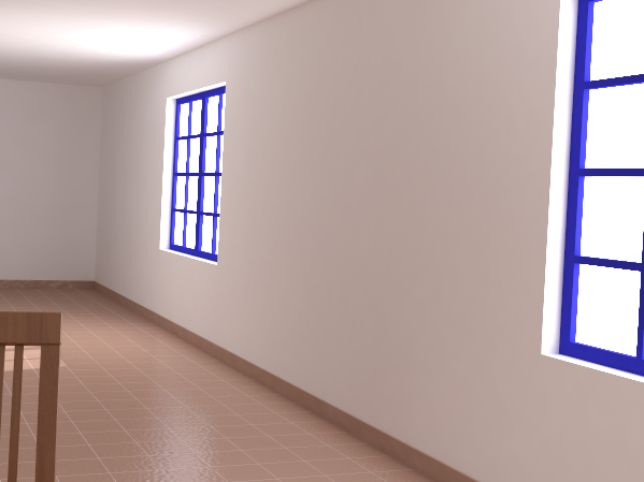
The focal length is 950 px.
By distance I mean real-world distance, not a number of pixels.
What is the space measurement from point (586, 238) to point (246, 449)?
200 cm

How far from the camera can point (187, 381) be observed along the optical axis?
637 cm

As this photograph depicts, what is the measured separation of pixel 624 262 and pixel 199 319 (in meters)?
4.78

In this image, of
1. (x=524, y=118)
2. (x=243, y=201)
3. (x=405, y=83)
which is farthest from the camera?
(x=243, y=201)

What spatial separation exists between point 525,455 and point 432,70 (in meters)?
1.83

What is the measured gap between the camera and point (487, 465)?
4105mm

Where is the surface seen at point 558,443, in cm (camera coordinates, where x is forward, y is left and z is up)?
(369, -89, -77)

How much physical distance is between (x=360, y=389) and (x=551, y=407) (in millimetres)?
1585

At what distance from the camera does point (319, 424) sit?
541 cm

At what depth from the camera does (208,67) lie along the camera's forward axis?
776cm

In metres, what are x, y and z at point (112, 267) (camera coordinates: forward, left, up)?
(10.79, 2.40, -0.31)

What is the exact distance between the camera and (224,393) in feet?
19.9

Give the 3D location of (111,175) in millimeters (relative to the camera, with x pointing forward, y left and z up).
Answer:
(10999, 2462, 766)

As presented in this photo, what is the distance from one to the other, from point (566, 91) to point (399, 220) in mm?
1293

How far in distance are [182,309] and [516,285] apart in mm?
4741

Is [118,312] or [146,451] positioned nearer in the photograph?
[146,451]

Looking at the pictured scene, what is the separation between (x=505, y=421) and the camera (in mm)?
3996

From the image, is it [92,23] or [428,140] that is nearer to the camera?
[428,140]

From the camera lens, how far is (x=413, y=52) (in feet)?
15.6

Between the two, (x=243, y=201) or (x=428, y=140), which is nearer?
(x=428, y=140)

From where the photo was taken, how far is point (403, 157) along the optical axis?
4808mm

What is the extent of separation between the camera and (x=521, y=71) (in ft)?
12.9

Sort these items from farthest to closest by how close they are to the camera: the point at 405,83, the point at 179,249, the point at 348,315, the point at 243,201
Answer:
the point at 179,249 > the point at 243,201 > the point at 348,315 > the point at 405,83
